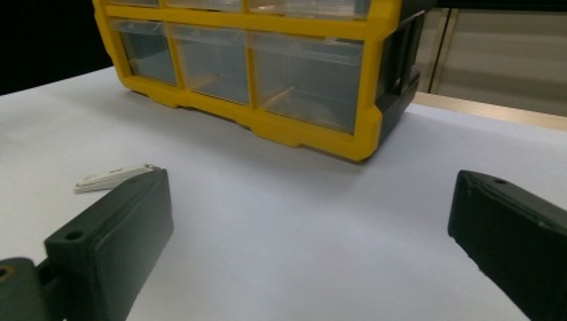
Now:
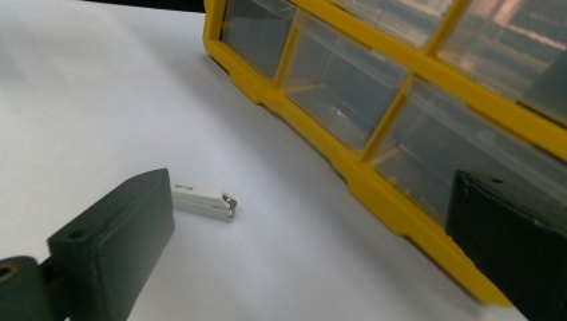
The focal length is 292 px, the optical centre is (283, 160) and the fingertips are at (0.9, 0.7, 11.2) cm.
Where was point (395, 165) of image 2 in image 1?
[286, 103]
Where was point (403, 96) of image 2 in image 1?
[249, 48]
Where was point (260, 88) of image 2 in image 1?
[171, 95]
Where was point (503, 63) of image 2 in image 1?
out of view
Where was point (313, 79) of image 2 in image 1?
[213, 72]
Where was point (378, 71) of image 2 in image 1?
[225, 39]
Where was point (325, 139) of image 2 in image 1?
[226, 107]
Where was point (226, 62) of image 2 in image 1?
[143, 88]
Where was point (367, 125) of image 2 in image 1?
[244, 82]
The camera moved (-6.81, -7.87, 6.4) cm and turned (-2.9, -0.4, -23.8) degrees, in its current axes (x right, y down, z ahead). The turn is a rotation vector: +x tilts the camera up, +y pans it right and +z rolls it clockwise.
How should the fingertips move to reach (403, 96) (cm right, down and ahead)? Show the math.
In image 1: (249, 48)
Lens distortion: small
With the camera's turn undone = (249, 48) rotated by (2.9, 0.4, 23.8) degrees = (302, 27)
Parallax in x = 302 - 403 = -101 px
Pixels from centre = 302 - 283 = 19 px
Depth = (focal length * move right - pixels from centre * move ahead) / parallax = (292 * (-6.81) - 19 * 6.4) / (-101) = (-1988.52 - 121.6) / (-101) = -2110.12 / (-101) = 20.9 cm
Right of the camera = (x - centre x) * depth / focal length = (403 - 283) * 20.9 / 292 = 8.6 cm
Down from the camera = (y - centre y) * depth / focal length = (96 - 160) * 20.9 / 292 = -4.6 cm
From the fingertips = (right, down, depth) - fingertips = (8.6, -4.6, 20.9) - (0.9, 0.7, 11.2) = (7.7, -5.3, 9.7) cm
Would the fingertips close on that exact spot? no
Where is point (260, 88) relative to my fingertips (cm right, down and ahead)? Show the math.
In image 1: (171, 95)
Lens distortion: small
With the camera's turn undone = (171, 95) rotated by (2.9, 0.4, 23.8) degrees = (211, 40)
Parallax in x = 211 - 260 = -49 px
Pixels from centre = 211 - 283 = -72 px
Depth = (focal length * move right - pixels from centre * move ahead) / parallax = (292 * (-6.81) - (-72) * 6.4) / (-49) = (-1988.52 - (-460.8)) / (-49) = -1527.72 / (-49) = 31.2 cm
Right of the camera = (x - centre x) * depth / focal length = (260 - 283) * 31.2 / 292 = -2.5 cm
Down from the camera = (y - centre y) * depth / focal length = (88 - 160) * 31.2 / 292 = -7.7 cm
From the fingertips = (right, down, depth) - fingertips = (-2.5, -7.7, 31.2) - (0.9, 0.7, 11.2) = (-3.4, -8.4, 20.0) cm
Would the fingertips close on that exact spot? no
